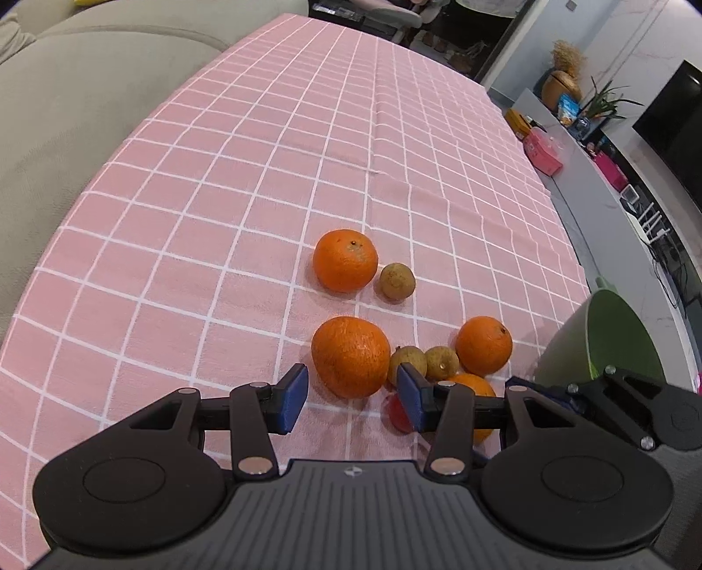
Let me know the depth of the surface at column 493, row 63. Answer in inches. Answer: Approx. 84 in
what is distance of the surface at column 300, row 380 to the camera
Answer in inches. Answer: Approx. 5 in
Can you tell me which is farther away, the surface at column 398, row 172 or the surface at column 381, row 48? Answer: The surface at column 381, row 48
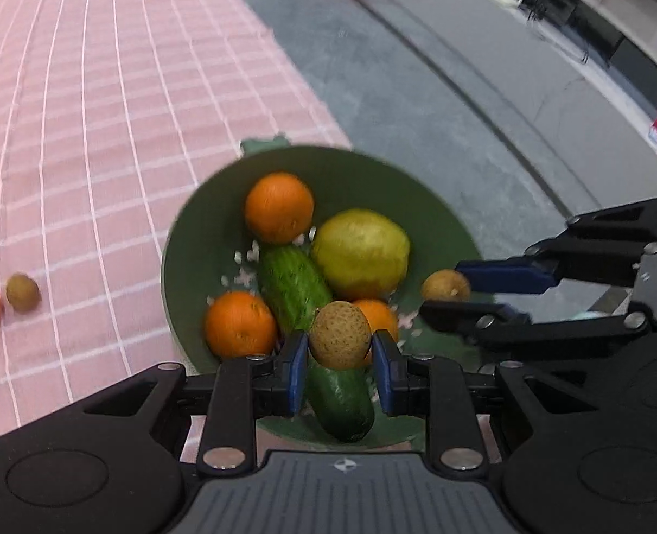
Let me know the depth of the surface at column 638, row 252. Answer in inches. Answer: Approx. 5 in
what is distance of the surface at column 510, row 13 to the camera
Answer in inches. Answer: Approx. 45 in
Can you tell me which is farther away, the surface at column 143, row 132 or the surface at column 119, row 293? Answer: The surface at column 143, row 132
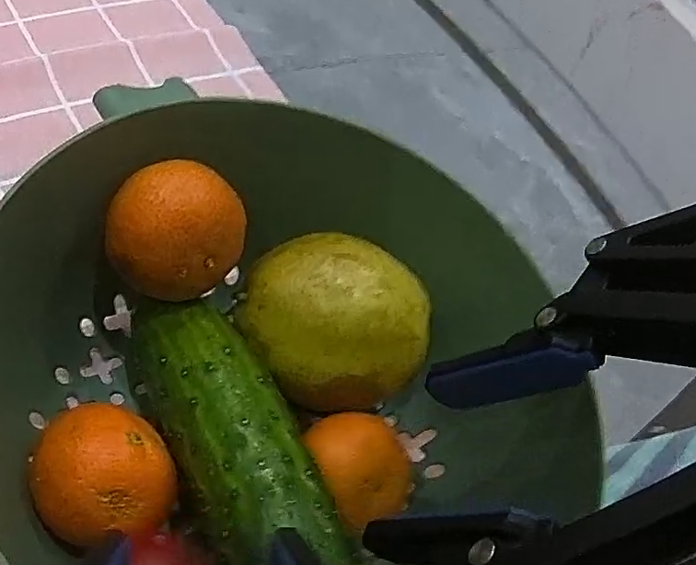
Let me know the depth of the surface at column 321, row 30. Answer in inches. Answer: Approx. 45 in
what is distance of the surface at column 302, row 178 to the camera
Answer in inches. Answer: Approx. 10 in
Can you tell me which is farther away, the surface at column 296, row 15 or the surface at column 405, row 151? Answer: The surface at column 296, row 15
